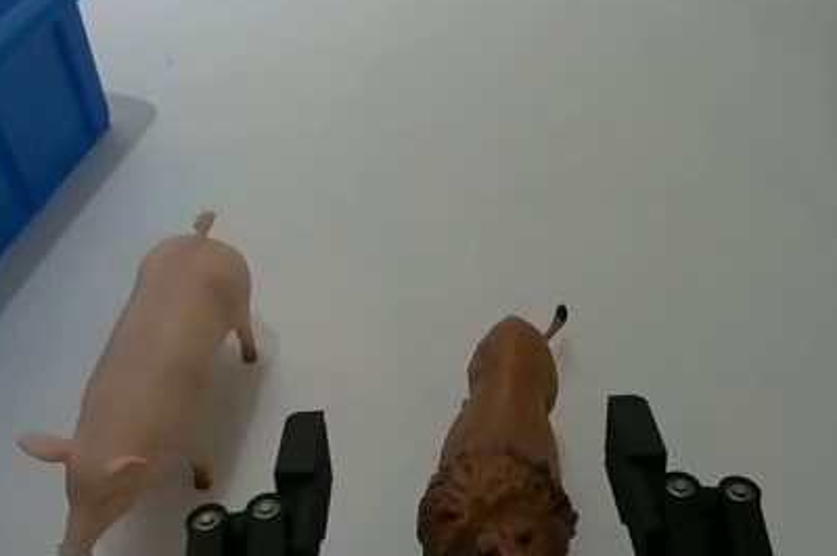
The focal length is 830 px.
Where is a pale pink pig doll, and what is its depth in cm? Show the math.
Position in the image: (143, 404)
Edge pixels: (60, 541), (248, 269)
Apparent size = sqrt((248 - 60)^2 + (541 - 269)^2) = 331 px
Real size: about 8.3 cm
Distance from the camera = focal length * real size / apparent size = 830 * 8.3 / 331 = 20.8 cm
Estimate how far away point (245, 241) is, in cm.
30.5
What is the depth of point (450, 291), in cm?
28.9
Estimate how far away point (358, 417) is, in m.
0.251
